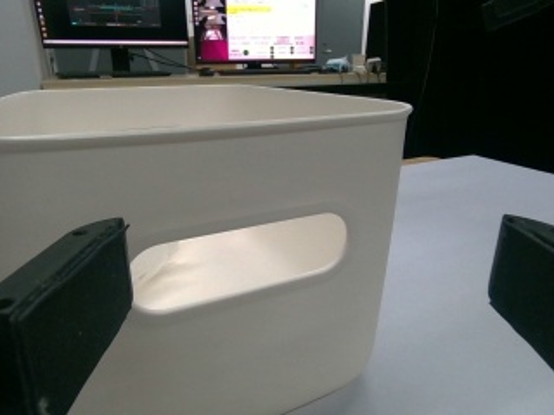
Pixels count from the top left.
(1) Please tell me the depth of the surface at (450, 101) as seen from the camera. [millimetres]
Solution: The surface at (450, 101) sits about 1435 mm away.
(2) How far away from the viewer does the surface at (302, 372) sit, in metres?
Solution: The camera is 0.174 m from the surface at (302, 372).
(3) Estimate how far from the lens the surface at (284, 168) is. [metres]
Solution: Close to 0.131 m.
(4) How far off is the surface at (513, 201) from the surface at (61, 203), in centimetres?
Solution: Around 52.1 cm, point to point.
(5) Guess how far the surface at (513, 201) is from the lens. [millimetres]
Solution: 479 mm or so.
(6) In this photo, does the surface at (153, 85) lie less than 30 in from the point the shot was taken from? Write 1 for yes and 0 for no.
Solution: 0
